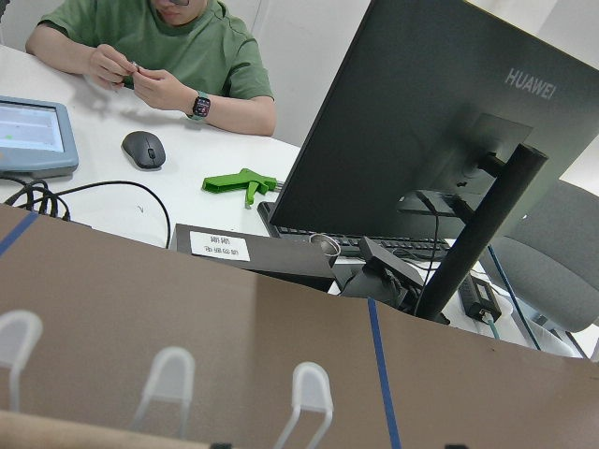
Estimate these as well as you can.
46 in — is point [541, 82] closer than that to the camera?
Yes
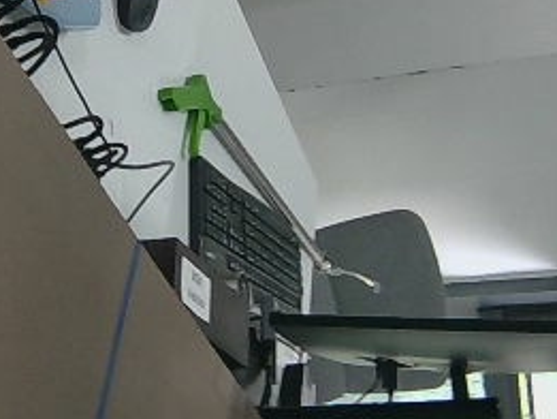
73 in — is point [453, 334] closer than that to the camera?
Yes
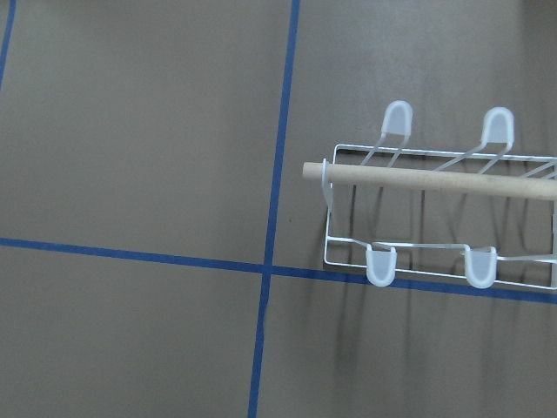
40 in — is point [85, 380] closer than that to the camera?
Yes
